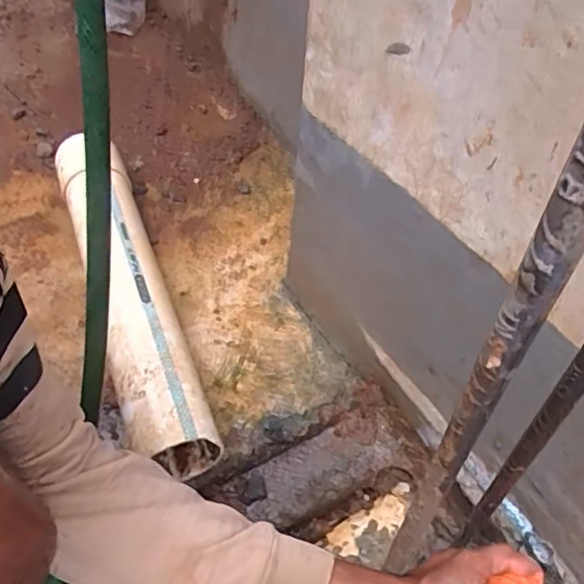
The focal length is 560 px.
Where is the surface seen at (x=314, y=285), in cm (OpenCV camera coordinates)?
(2.8, -0.9, 68.4)

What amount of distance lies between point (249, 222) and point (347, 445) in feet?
1.211

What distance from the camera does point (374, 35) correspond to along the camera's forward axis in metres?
0.425

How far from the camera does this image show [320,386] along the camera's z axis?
671mm

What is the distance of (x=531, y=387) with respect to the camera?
0.424 m

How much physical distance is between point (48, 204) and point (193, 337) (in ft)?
1.212

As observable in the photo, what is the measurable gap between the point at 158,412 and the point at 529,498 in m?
0.348

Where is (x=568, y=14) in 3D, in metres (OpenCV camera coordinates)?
(0.144, -0.144, 0.292)

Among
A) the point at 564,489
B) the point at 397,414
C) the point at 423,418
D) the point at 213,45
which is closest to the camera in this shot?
the point at 564,489

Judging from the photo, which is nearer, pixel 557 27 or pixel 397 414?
pixel 557 27

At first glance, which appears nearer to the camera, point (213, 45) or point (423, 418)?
point (423, 418)

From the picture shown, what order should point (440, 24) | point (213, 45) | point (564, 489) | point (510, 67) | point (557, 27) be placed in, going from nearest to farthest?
point (557, 27), point (510, 67), point (440, 24), point (564, 489), point (213, 45)

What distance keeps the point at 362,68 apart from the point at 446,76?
0.093 metres

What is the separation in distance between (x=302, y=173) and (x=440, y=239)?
21.0cm

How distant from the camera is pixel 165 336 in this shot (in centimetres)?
62.0

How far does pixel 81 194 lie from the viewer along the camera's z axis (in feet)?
2.514

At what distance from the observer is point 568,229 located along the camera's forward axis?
12.8 cm

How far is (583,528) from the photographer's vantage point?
425 millimetres

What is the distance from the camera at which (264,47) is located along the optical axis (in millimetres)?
877

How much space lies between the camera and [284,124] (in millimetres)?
897

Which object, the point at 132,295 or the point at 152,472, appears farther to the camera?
the point at 132,295

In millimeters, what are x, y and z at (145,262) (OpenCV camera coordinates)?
(-186, -38, 704)

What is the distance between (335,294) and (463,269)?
0.713ft
